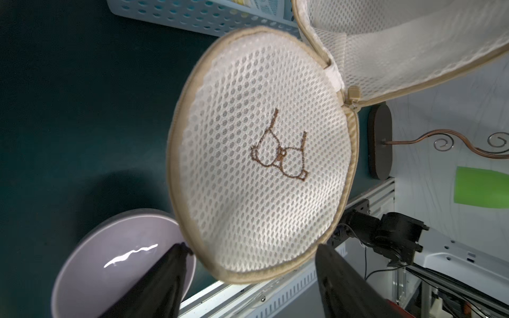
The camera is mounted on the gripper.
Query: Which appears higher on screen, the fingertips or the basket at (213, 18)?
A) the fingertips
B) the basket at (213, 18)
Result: B
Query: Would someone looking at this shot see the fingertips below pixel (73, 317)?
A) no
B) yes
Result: A
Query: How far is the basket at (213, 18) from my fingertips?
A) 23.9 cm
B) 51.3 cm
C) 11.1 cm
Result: A
